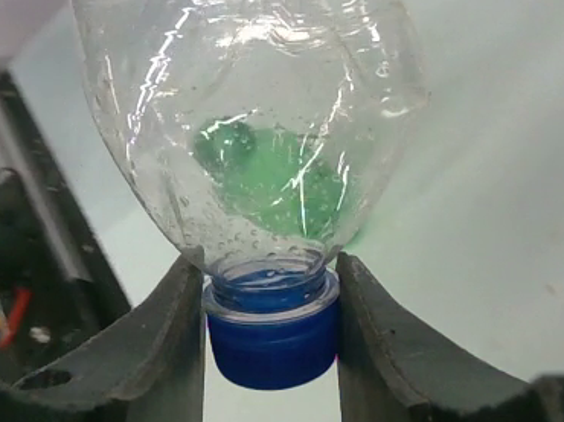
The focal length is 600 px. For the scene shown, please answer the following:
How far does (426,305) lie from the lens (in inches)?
15.45

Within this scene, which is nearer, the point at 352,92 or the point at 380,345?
the point at 380,345

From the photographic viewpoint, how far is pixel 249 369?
124 millimetres

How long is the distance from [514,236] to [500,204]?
0.023 metres

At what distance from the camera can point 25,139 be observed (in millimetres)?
646

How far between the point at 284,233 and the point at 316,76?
3.0cm

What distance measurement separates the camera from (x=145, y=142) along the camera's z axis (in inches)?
4.21

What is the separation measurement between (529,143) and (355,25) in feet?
1.073

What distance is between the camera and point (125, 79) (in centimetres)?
10.5

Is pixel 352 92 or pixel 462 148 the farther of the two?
pixel 462 148

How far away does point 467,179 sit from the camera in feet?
1.335

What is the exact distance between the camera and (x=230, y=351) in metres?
0.124

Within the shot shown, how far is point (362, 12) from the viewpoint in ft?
0.347

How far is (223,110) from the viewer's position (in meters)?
0.104

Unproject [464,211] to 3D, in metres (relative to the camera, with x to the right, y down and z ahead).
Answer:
(0.122, 0.000, 0.401)

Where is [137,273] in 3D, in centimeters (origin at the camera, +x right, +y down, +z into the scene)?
(-12.3, 5.3, 51.1)

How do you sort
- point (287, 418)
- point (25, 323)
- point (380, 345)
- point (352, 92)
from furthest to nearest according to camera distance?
point (25, 323) > point (287, 418) > point (352, 92) > point (380, 345)

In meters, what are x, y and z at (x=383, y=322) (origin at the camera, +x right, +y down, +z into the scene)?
(0.017, 0.018, 0.098)

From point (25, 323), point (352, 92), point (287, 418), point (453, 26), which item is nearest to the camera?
point (352, 92)

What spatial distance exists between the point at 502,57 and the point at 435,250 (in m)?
0.149

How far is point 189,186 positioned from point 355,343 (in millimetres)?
42

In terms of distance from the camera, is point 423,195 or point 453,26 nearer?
point 423,195
